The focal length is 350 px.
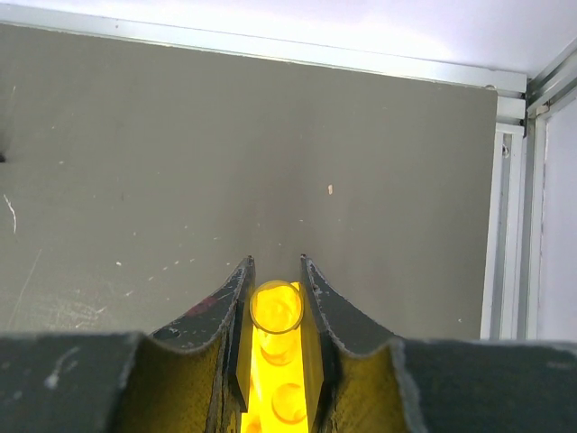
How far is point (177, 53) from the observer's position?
0.36m

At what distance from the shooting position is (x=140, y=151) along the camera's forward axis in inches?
13.36

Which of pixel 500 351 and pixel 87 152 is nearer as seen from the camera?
pixel 500 351

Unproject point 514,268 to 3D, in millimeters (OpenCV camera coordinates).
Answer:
(208, 45, 322)

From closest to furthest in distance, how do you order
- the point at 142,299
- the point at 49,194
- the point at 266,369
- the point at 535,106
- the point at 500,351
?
the point at 500,351 → the point at 266,369 → the point at 142,299 → the point at 49,194 → the point at 535,106

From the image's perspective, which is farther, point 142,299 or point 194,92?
point 194,92

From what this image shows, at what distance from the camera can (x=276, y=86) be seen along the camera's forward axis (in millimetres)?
348

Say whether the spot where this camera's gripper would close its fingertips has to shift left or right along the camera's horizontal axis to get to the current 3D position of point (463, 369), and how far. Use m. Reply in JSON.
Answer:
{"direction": "right", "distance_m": 0.020}

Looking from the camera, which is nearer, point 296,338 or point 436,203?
point 296,338

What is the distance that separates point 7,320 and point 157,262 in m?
0.14

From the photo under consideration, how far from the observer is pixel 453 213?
0.31m

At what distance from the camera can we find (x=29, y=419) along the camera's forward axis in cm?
2.9

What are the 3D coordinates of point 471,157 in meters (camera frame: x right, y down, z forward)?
(0.169, -0.057, 0.323)

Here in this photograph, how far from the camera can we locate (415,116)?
1.095ft

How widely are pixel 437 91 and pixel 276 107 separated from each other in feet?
0.51

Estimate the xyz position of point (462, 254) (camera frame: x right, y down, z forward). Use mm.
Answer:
(150, 30, 304)

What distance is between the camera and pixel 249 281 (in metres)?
0.12

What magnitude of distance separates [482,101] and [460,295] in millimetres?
185

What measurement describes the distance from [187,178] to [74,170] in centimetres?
11.3

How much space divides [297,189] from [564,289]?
257 mm

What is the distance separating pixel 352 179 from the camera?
0.32 m

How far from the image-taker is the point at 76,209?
329 mm

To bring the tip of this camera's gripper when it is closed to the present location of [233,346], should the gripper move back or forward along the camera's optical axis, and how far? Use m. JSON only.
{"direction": "back", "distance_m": 0.074}

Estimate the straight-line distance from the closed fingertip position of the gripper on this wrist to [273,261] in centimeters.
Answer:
16.2

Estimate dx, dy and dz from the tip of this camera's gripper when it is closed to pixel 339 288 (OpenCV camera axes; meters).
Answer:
(0.047, 0.038, 0.153)

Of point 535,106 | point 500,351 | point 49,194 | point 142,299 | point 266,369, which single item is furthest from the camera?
point 535,106

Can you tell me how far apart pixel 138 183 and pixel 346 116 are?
0.21 metres
